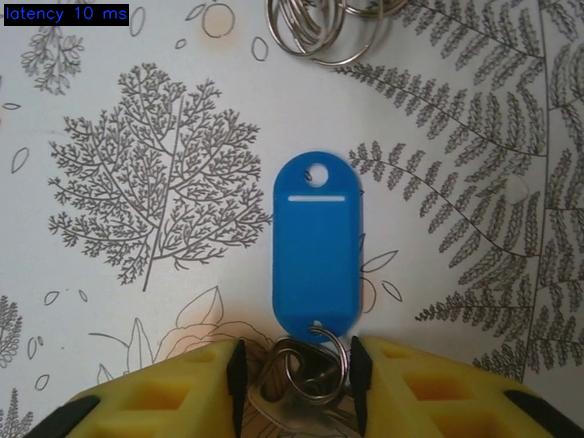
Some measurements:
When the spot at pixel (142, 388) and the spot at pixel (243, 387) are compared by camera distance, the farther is the spot at pixel (243, 387).
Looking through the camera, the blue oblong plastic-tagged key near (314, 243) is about 9 centimetres away.
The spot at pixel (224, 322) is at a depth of 10 centimetres.
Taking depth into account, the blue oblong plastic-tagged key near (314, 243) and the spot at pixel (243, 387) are 4 centimetres apart.
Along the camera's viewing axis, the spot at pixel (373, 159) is 9 centimetres out.
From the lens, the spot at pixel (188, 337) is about 10 centimetres away.
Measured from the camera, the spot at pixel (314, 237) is 9 centimetres away.
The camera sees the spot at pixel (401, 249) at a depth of 9 centimetres.
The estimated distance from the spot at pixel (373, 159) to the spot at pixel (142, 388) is 7 centimetres.
